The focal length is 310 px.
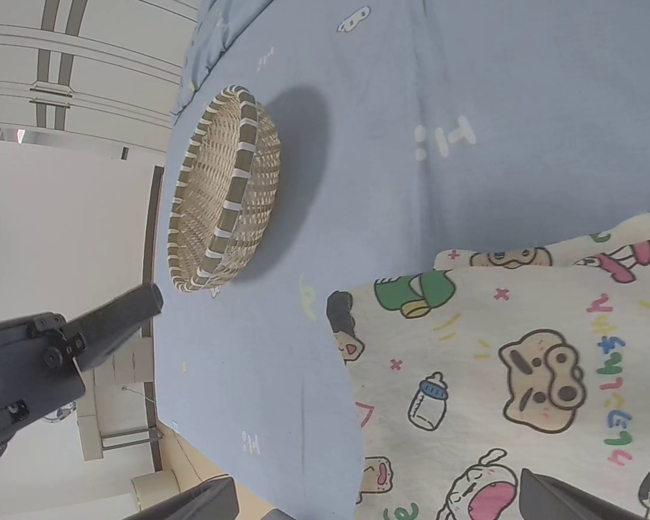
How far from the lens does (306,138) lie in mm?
364

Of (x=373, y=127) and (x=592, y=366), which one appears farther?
(x=373, y=127)

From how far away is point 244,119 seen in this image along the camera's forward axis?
0.301 metres

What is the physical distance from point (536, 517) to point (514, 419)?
0.068 m

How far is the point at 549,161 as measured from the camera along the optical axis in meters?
0.166

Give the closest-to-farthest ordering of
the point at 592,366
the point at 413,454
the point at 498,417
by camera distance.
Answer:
1. the point at 592,366
2. the point at 498,417
3. the point at 413,454

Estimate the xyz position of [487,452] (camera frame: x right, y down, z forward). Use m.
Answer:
(0.083, 0.096, 0.122)

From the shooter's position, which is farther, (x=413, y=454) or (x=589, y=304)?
(x=413, y=454)

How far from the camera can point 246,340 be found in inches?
15.73

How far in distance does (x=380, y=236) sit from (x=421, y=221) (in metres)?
0.040

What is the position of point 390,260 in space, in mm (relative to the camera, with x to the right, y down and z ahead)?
(52, 0, 246)

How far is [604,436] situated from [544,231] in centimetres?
12.3

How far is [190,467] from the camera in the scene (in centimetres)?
189.7

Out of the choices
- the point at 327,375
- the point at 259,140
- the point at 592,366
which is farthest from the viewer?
the point at 259,140

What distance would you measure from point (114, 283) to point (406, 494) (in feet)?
11.097

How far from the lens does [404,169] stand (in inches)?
9.85

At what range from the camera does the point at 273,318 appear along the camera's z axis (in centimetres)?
35.8

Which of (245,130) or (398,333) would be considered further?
(245,130)

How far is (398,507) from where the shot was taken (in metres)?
0.138

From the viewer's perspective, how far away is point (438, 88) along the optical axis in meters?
0.239

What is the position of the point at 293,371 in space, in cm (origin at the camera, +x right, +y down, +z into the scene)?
(-3.6, 11.8, 31.7)

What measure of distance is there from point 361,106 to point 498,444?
1.027ft

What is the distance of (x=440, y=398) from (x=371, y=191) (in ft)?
0.606
